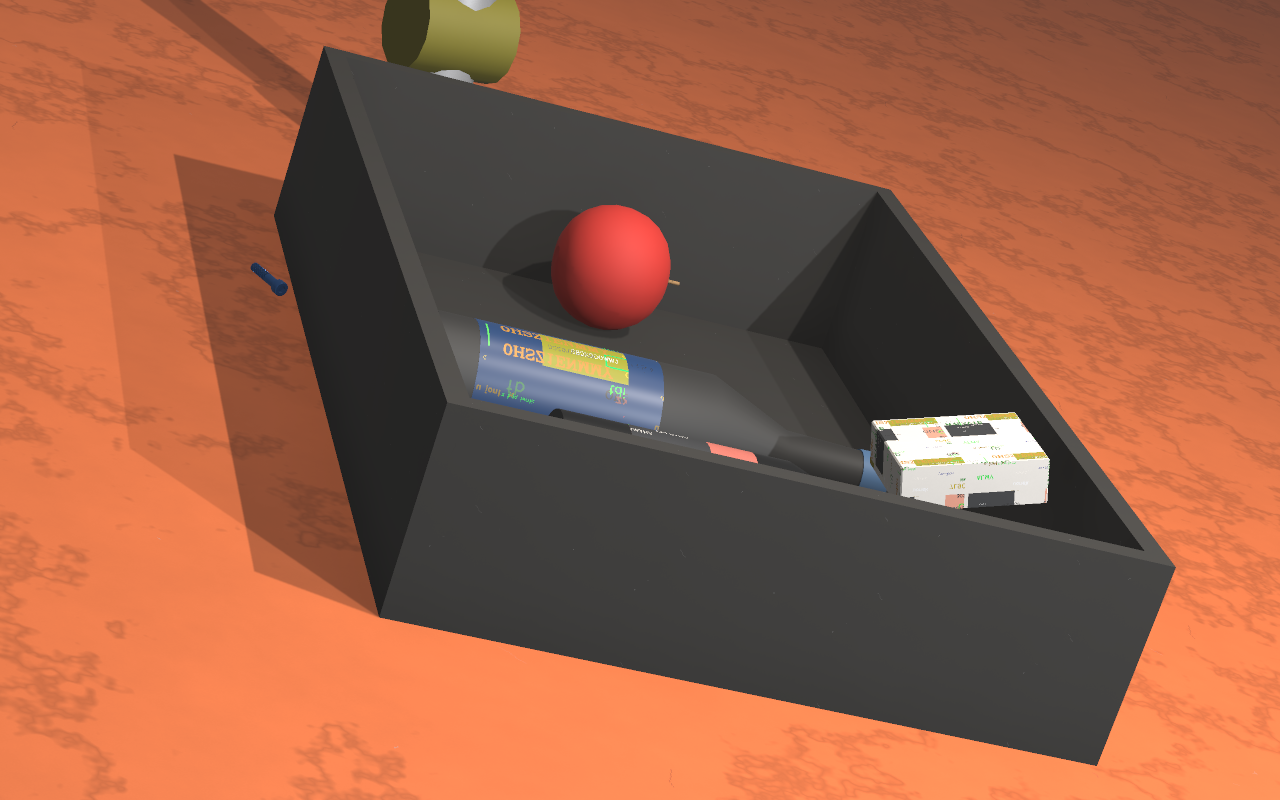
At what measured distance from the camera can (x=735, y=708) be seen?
1.777m

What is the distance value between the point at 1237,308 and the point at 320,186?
98.0 cm

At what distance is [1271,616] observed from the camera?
2.167m

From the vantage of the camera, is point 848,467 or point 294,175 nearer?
point 848,467

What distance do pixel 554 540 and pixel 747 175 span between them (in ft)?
2.063

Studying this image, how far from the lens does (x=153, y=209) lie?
222.1 centimetres

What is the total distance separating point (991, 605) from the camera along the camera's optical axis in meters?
1.805

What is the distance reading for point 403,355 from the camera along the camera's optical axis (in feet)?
5.976

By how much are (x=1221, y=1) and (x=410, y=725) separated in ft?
9.005

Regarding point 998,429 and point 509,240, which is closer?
point 998,429

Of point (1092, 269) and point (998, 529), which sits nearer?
point (998, 529)

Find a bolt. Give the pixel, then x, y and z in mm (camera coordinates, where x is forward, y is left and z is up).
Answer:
[270,280], at (2146, 228, 74)

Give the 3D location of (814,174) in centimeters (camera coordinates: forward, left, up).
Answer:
(233.4, -11.7, 15.1)

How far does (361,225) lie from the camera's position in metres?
2.002

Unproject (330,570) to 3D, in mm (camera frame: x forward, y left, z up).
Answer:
(1778, 158, -87)

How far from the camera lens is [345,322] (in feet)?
6.513

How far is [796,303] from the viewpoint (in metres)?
2.365

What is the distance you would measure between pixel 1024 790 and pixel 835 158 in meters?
1.170
